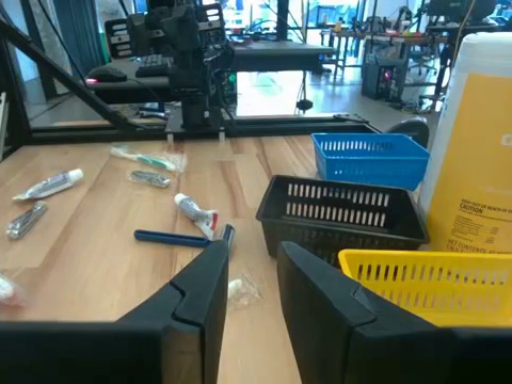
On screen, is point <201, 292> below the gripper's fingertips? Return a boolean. True.
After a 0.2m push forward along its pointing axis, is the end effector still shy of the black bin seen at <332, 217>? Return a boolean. True
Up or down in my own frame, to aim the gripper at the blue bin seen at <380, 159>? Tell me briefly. Move down.
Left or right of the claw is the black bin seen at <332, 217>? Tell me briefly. Right, judging by the image.
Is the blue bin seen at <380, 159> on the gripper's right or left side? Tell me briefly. Pretty sure it's right.
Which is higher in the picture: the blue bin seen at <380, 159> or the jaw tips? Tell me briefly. The blue bin seen at <380, 159> is higher in the picture.
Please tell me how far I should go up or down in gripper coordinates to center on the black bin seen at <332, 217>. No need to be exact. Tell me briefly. You'd move 0.12m down.
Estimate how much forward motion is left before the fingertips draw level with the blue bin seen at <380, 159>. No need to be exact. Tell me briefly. The blue bin seen at <380, 159>: 0.38m.
